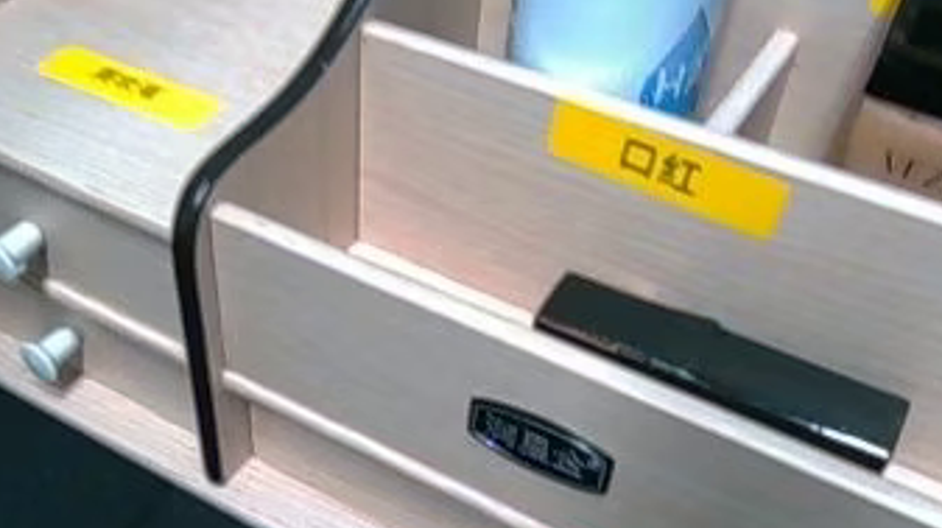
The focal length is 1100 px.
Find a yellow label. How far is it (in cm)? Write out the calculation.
Position in the image: (661, 166)
Opposite edges: (553, 128), (781, 212)
Span in the image = √((781 − 553)² + (212 − 128)²) = 243 px
Actual span ≈ 4.9 cm
Distance from the camera = focal length × actual span / span in the image = 1100 × 4.9 / 243 = 22.2 cm
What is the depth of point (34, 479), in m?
0.288
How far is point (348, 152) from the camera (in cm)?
25.9
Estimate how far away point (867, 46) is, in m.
0.241
